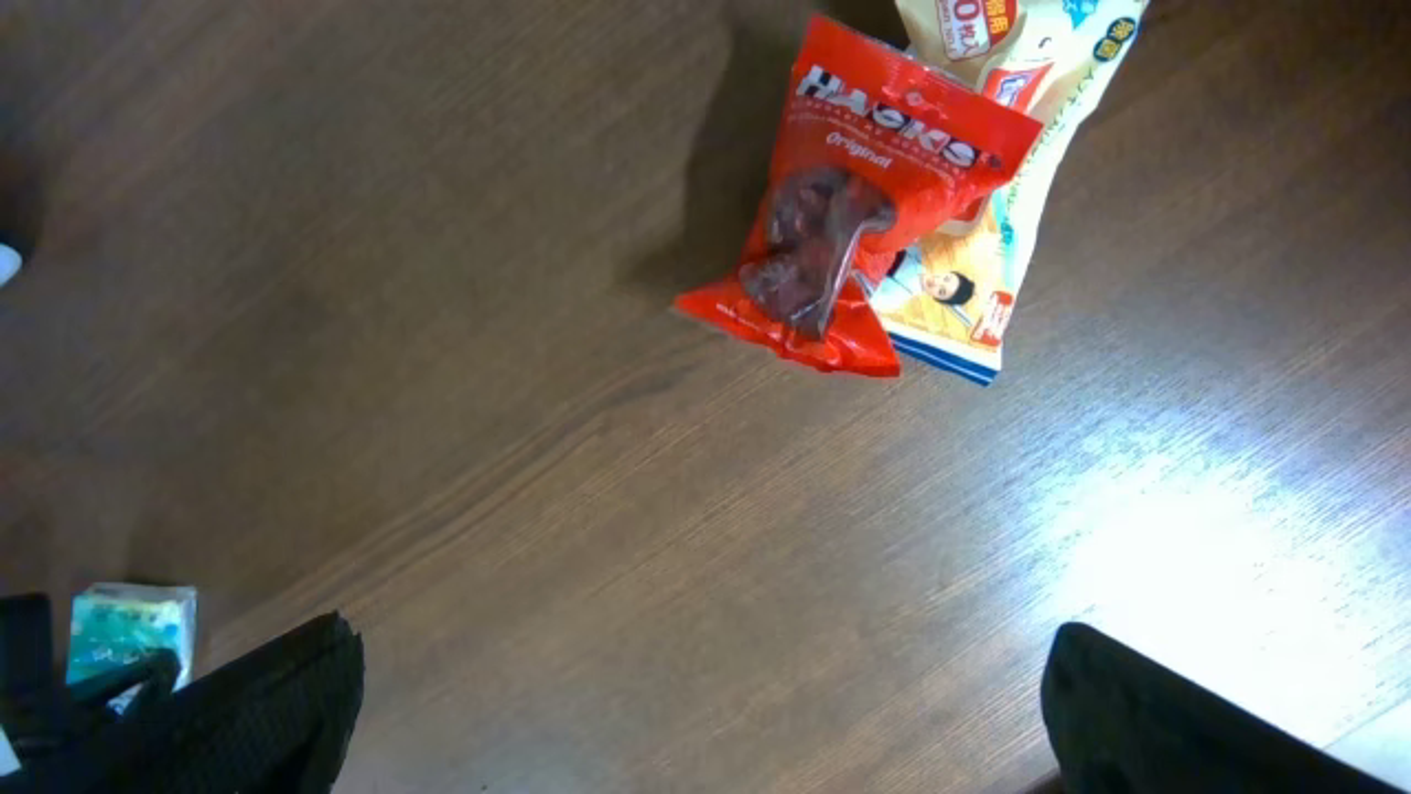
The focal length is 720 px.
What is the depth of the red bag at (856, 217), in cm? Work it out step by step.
True size ≈ 14.3 cm
Endpoints: (789, 357), (927, 72)
Size in pixels = √((927 − 789)² + (357 − 72)²) = 317 px
Distance from the camera = focal length × true size / size in pixels = 720 × 14.3 / 317 = 32.5 cm
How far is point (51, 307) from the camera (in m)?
0.41
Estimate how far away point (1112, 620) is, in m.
0.40
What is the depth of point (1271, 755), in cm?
6.1
